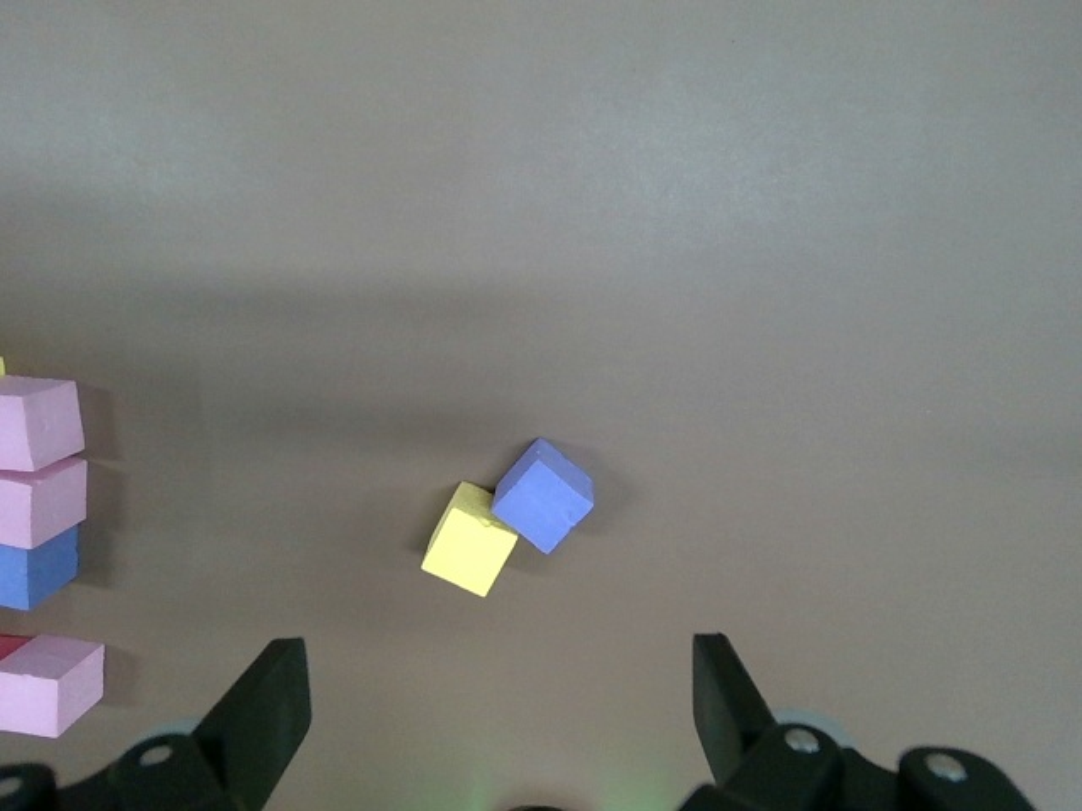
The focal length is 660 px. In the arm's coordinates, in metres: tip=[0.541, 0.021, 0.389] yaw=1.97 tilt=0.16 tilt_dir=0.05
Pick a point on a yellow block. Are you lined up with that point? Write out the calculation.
Yellow block: at (470, 544)
Where the gripper would land: (552, 357)
Gap right in the image ≈ -0.065 m
Gap up in the image ≈ -0.142 m
Image right, in the arm's axes = (cos(yaw), sin(yaw)) = (cos(1.97), sin(1.97)) = (-0.389, 0.921)
Image up, in the arm's axes = (-sin(yaw), cos(yaw)) = (-0.921, -0.389)
Move = gap right * image right + gap up * image up = -0.065 * (-0.389, 0.921) + (-0.142) * (-0.921, -0.389) = (0.156, -0.005) m
New position = tip + move = (0.541, 0.021) + (0.156, -0.005) = (0.697, 0.016) m
Distance to move = sqrt(0.156^2 + (-0.005)^2) = 0.156 m
Lined up (within 0.02 m)? 0.156 >= 0.02, so no
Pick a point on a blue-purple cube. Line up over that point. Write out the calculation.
Blue-purple cube: at (546, 494)
Where the gripper would land: (552, 357)
Gap right in the image ≈ -0.003 m
Gap up in the image ≈ -0.097 m
Image right, in the arm's axes = (cos(yaw), sin(yaw)) = (cos(1.97), sin(1.97)) = (-0.389, 0.921)
Image up, in the arm's axes = (-sin(yaw), cos(yaw)) = (-0.921, -0.389)
Move = gap right * image right + gap up * image up = -0.003 * (-0.389, 0.921) + (-0.097) * (-0.921, -0.389) = (0.091, 0.035) m
New position = tip + move = (0.541, 0.021) + (0.091, 0.035) = (0.632, 0.056) m
Distance to move = sqrt(0.091^2 + 0.035^2) = 0.097 m
Lined up before the move (within 0.02 m)? 0.097 >= 0.02, so no
